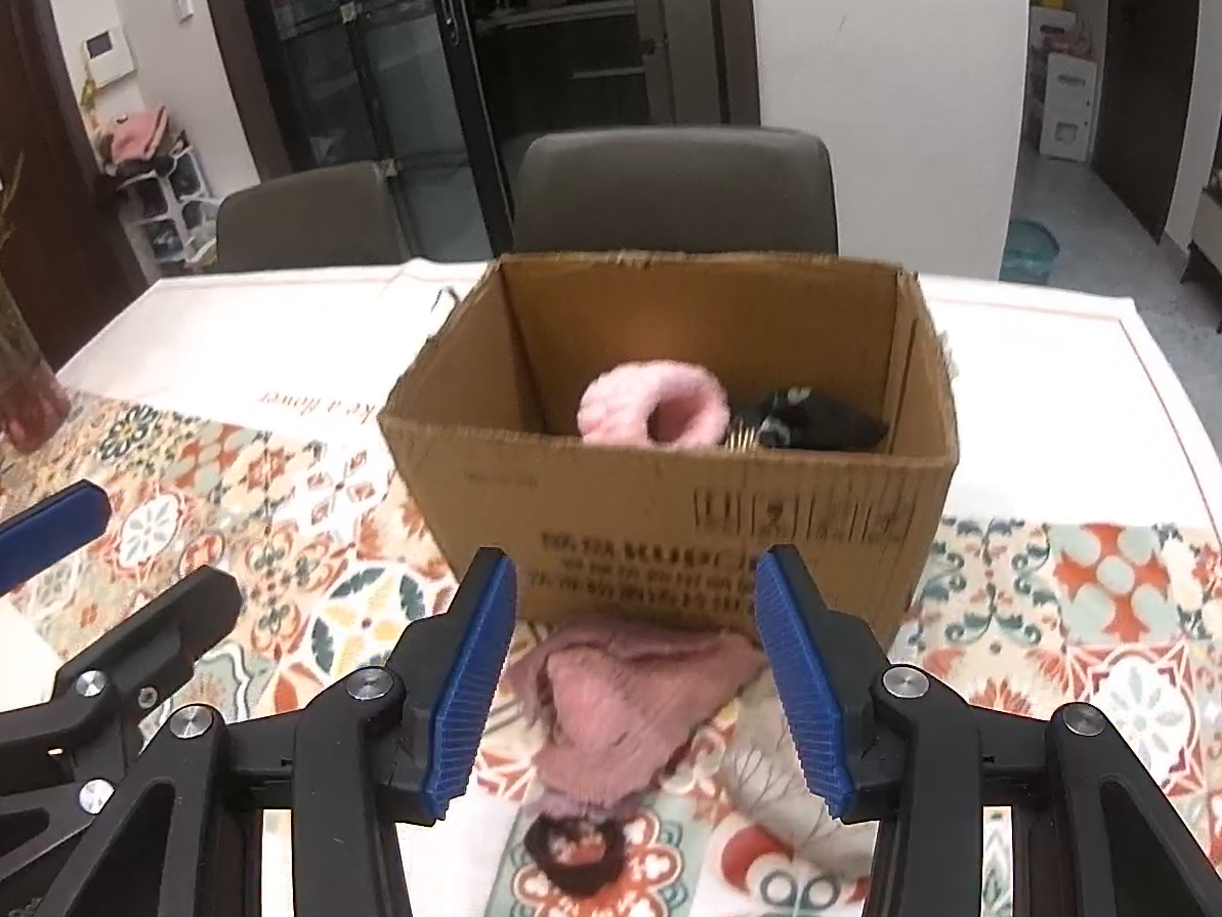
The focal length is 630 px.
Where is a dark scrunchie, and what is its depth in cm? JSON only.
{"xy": [575, 849], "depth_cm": 24.0}
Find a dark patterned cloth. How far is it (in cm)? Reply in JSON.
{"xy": [815, 421], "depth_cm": 35.3}
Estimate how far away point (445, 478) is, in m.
0.26
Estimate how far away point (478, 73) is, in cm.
147.4
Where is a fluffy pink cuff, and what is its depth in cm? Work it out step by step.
Pixel: (651, 406)
Edge pixels: (579, 401), (729, 407)
Apparent size = √((729 − 579)² + (407 − 401)²) = 150 px
True size ≈ 8.4 cm
Distance = focal length × true size / apparent size = 630 × 8.4 / 150 = 35.3 cm
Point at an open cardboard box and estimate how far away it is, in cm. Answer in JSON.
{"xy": [677, 511], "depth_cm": 23.8}
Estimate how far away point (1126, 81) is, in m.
2.09
